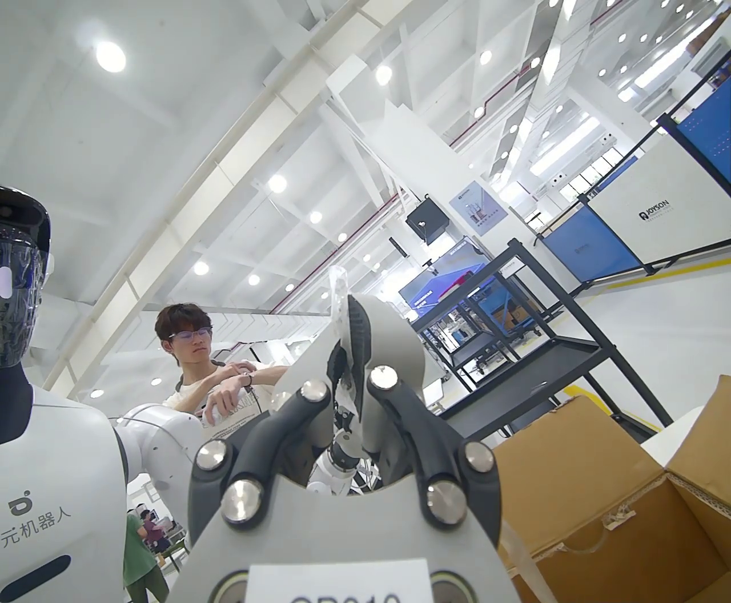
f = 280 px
Query: Check the photo: how much farther is point (439, 147) than point (484, 415)? (Unit: metres) Tell me briefly.
Result: That's about 2.29 m.
Query: Need the closer of point (634, 131) and point (309, 61) to the camera. Tell me briefly.
Result: Point (309, 61) sits closer.
Query: In this picture, how far from the camera is point (400, 16)? (Unit: metres) Tell me briefly.
Result: 2.57 m or so.
Query: At what distance from the camera does point (587, 358) appear? (Unit: metres) Tell me briefly.
Result: I'd say 0.69 m.
Query: How far does the camera sit from point (366, 276)? (Unit: metres) Tell me briefly.
Result: 6.13 m from the camera.
Query: If you measured straight from point (400, 16) to point (634, 131) with a ruler, what would you get? (Unit: metres) Tell me briefly.
Result: About 4.40 m.
